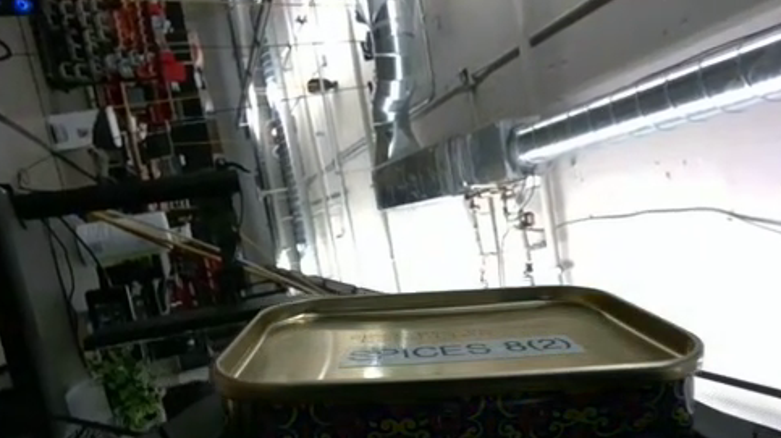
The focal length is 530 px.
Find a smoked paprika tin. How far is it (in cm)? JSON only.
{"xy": [463, 421], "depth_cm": 6.7}
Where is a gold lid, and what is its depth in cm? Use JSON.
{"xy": [384, 348], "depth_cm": 8.2}
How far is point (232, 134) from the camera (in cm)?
598.8
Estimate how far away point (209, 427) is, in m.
0.074
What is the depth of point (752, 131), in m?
1.906
